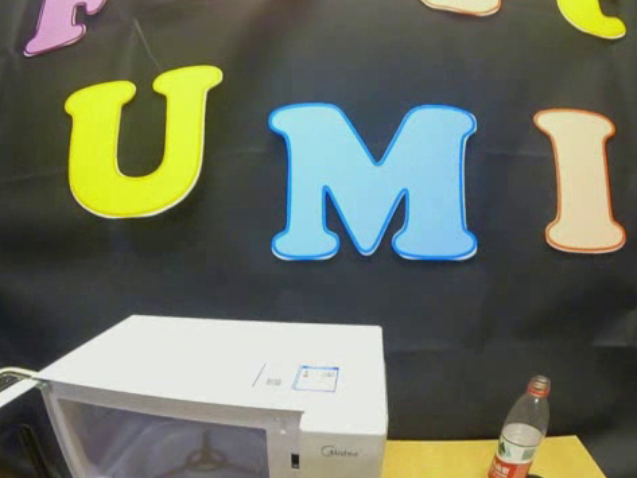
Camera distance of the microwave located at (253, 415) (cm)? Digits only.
38.2

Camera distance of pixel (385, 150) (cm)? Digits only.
71.1

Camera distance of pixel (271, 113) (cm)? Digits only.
71.6

